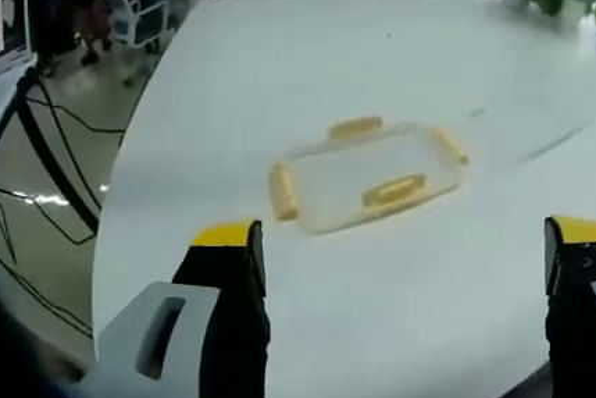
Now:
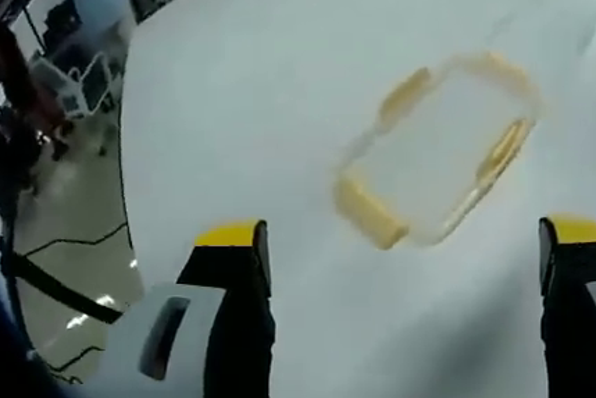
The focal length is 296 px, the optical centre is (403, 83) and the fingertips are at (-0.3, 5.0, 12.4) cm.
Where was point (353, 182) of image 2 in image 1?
[285, 169]
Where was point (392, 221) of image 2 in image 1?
[293, 204]
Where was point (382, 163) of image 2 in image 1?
[313, 168]
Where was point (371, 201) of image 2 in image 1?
[289, 185]
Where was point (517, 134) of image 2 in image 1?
[415, 189]
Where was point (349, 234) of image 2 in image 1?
[264, 199]
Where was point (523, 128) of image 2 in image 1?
[425, 187]
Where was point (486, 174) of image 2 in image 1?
[373, 205]
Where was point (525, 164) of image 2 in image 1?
[417, 216]
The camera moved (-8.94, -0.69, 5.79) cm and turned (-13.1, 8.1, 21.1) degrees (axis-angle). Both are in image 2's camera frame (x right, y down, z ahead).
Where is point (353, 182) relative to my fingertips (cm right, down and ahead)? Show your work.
Match in image 1: (285, 169)
Lens distortion: too large to triangulate
Estimated depth ~ 21.6 cm
Right of the camera ~ -3.8 cm
Down from the camera ~ 7.6 cm
Offset = (right, down, depth) - fingertips = (-3.8, 7.6, 21.6) - (-0.3, 5.0, 12.4) = (-3.5, 2.6, 9.2) cm
Between the fingers? no
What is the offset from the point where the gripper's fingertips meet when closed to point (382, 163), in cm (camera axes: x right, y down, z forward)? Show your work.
Match in image 1: (313, 168)
Lens distortion: small
Corrected for the turn = (313, 168) rotated by (13.1, -8.1, -21.1) degrees = (297, 135)
Parallax in x = 297 - 382 = -85 px
Pixels from centre = 297 - 403 = -106 px
Depth = (focal length * move right - pixels from centre * move ahead) / parallax = (296 * (-8.94) - (-106) * 5.79) / (-85) = (-2646.24 - (-613.74)) / (-85) = -2032.5 / (-85) = 23.9 cm
Right of the camera = (x - centre x) * depth / focal length = (382 - 403) * 23.9 / 296 = -1.7 cm
Down from the camera = (y - centre y) * depth / focal length = (163 - 83) * 23.9 / 296 = 6.5 cm
Offset = (right, down, depth) - fingertips = (-1.7, 6.5, 23.9) - (-0.3, 5.0, 12.4) = (-1.4, 1.5, 11.5) cm
Between the fingers? no
